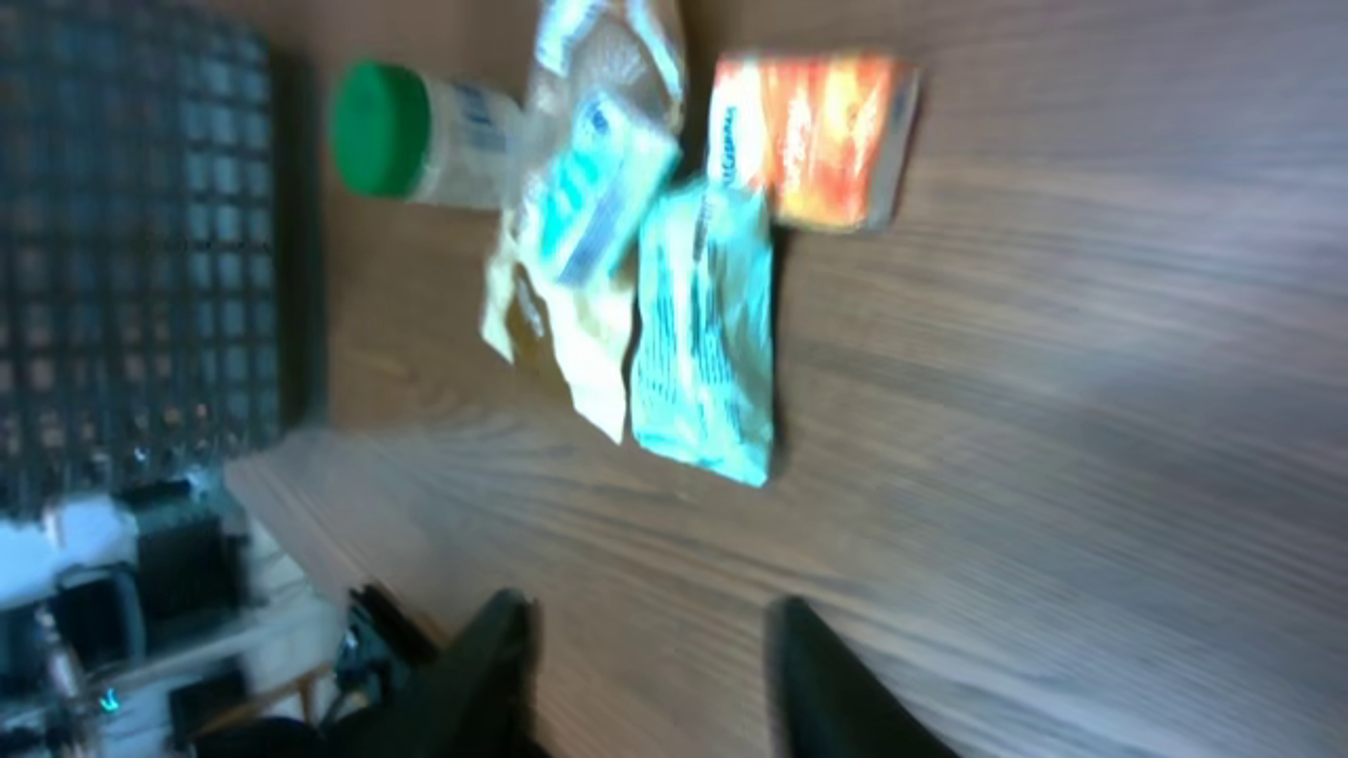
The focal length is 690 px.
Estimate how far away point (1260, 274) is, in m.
0.184
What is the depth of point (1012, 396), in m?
0.229
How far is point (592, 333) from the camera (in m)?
0.315
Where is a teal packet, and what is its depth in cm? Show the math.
Pixel: (704, 285)
Edges: (702, 182), (702, 466)
Apparent size = 466 - 182 = 284 px
Actual size ~ 11.8 cm
Distance = focal length * actual size / apparent size = 690 * 11.8 / 284 = 28.7 cm
